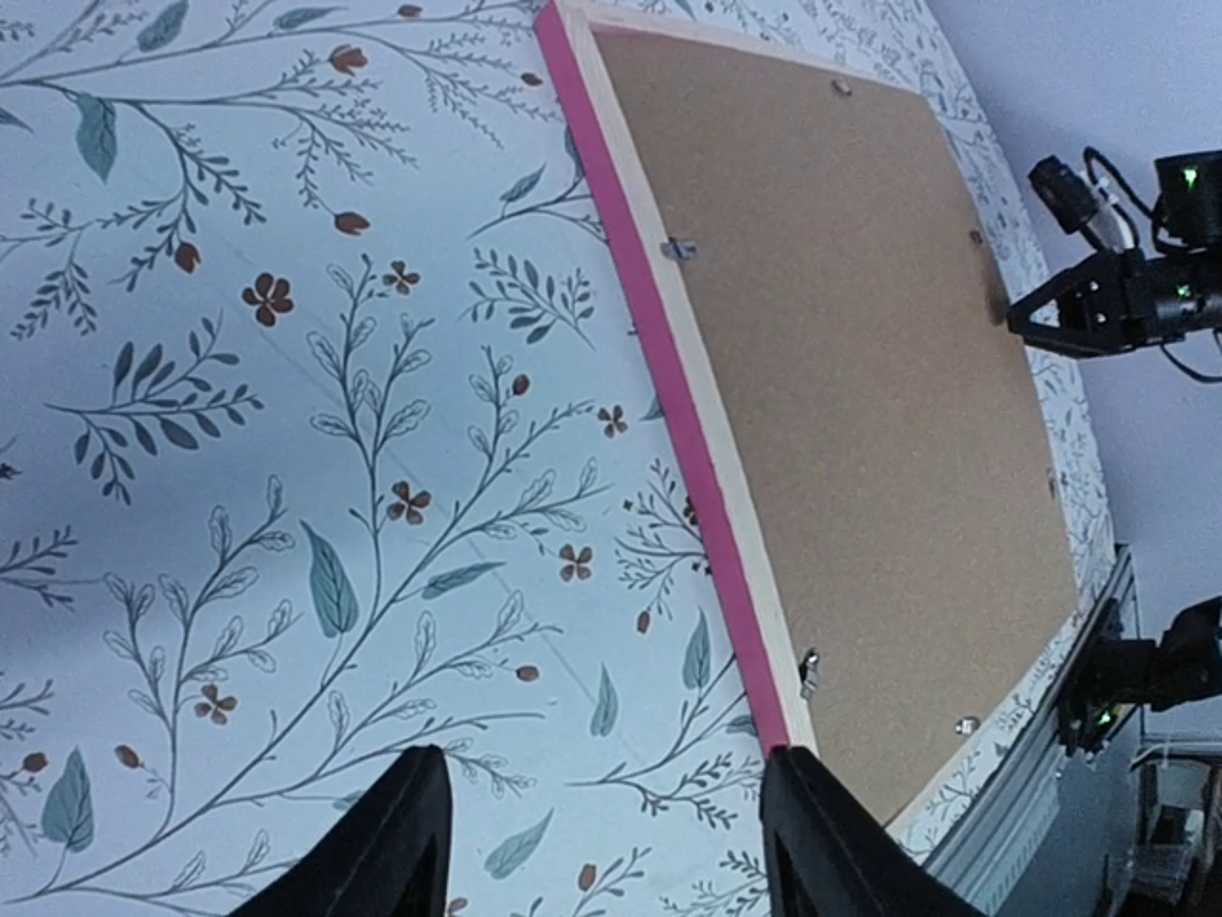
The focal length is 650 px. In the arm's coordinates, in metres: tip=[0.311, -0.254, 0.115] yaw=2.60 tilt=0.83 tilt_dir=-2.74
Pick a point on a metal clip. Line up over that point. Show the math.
Metal clip: at (808, 669)
Where the gripper would land: (411, 677)
Gap right in the picture ≈ 0.164 m
Gap up in the picture ≈ -0.010 m
Picture right, in the arm's axes = (cos(yaw), sin(yaw)) = (cos(2.60), sin(2.60)) = (-0.857, 0.516)
Picture up, in the arm's axes = (-sin(yaw), cos(yaw)) = (-0.516, -0.857)
Move = gap right × picture right + gap up × picture up = 0.164 × (-0.857, 0.516) + (-0.010) × (-0.516, -0.857) = (-0.135, 0.093) m
Target = tip + move = (0.311, -0.254) + (-0.135, 0.093) = (0.176, -0.161) m
Length of the move = √((-0.135)² + 0.093²) = 0.164 m
Lined up before moving (within 0.02 m)? 0.164 ≥ 0.02, so no
